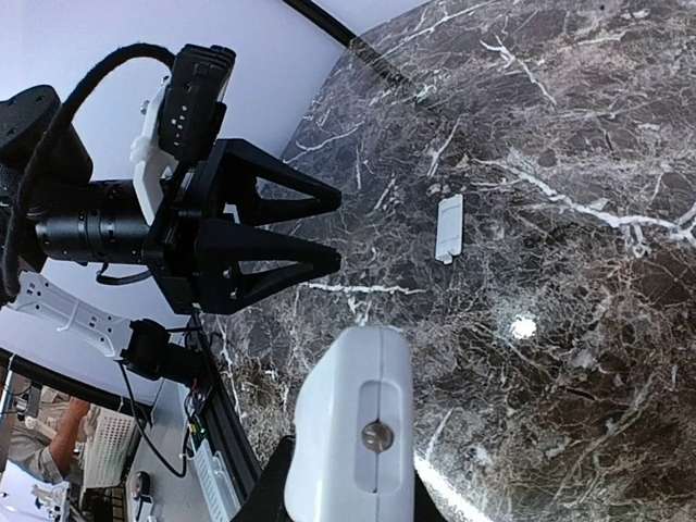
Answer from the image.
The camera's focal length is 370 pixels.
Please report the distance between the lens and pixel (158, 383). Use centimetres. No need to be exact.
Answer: 77 cm
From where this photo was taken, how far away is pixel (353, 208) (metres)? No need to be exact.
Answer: 0.42 m
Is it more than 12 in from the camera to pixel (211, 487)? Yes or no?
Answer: yes
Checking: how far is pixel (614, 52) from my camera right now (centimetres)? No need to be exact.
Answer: 21 cm
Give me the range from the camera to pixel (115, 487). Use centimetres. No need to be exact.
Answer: 81 cm
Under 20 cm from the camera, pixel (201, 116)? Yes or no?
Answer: yes
